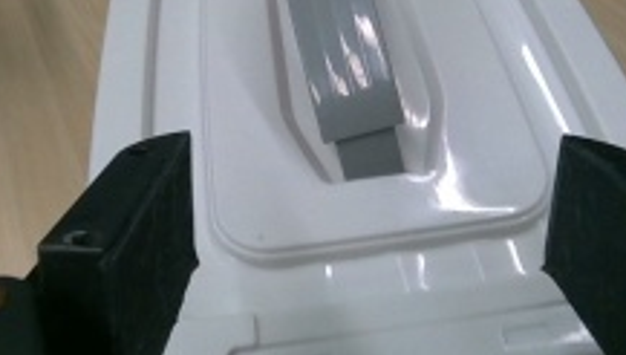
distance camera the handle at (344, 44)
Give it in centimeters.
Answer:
It's roughly 18.0 cm from the lens.
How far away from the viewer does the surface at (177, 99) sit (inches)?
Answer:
That's 8.0 in.
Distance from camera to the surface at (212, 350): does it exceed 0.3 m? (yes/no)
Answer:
No
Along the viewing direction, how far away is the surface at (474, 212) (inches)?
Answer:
Roughly 6.8 in.
